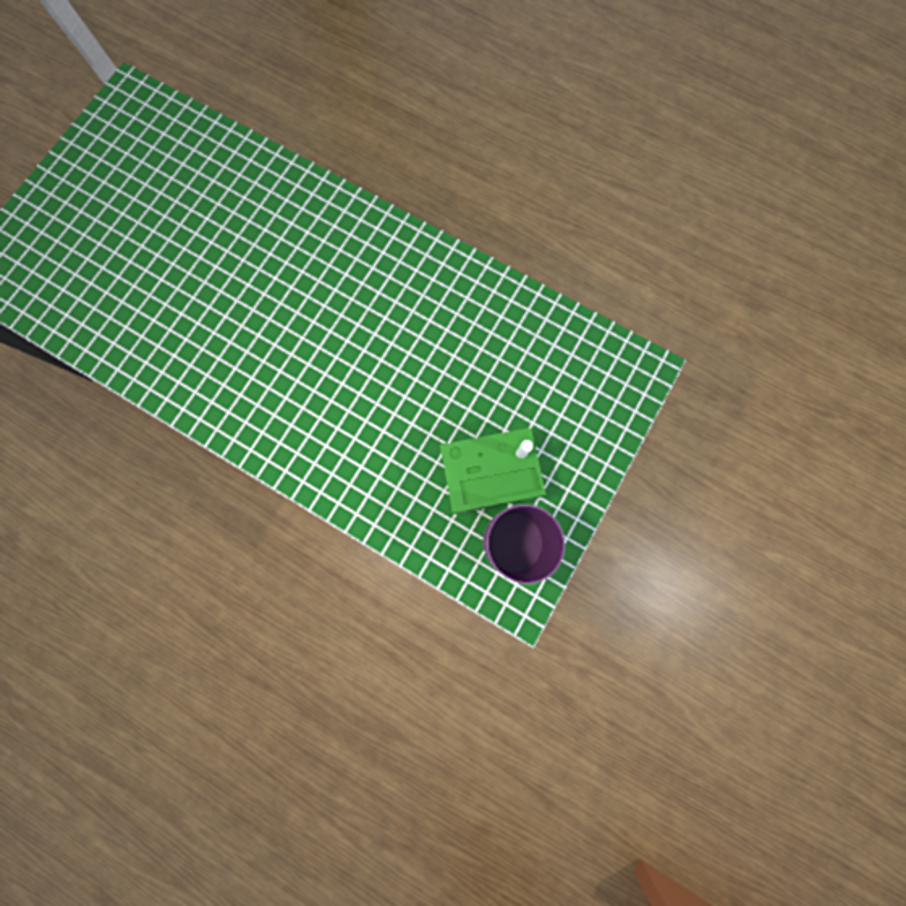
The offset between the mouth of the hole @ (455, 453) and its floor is 0.7 cm.
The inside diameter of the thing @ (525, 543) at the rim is 10.2 cm.
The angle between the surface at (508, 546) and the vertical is 90°.
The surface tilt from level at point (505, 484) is 1°.
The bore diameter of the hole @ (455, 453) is 2.0 cm.
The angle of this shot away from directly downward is 10°.
